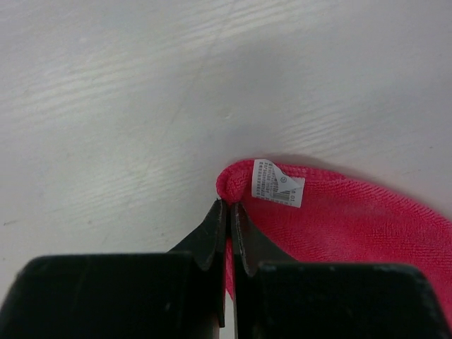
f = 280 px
How much length does the white tag have, in centimeters? Roughly is fine.

3 centimetres

How far off is the pink cloth from whoever took this picture, in centimeters? Roughly is fine.

15 centimetres

Tell me the distance between the camera and the white tag. I need it in centimeters. Roughly is fine.

14 centimetres

